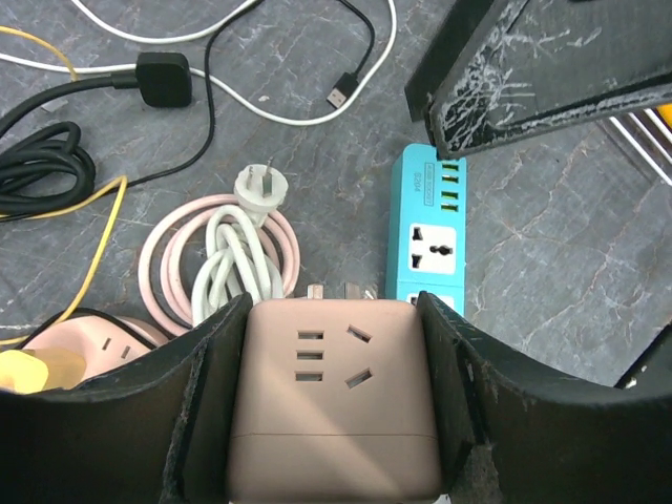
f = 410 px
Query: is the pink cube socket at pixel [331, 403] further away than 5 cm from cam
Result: yep
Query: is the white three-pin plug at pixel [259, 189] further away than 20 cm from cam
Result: yep
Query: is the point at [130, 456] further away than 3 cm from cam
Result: yep
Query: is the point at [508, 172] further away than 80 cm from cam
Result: nope
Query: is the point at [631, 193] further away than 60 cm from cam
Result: nope
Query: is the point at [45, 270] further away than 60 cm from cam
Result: nope
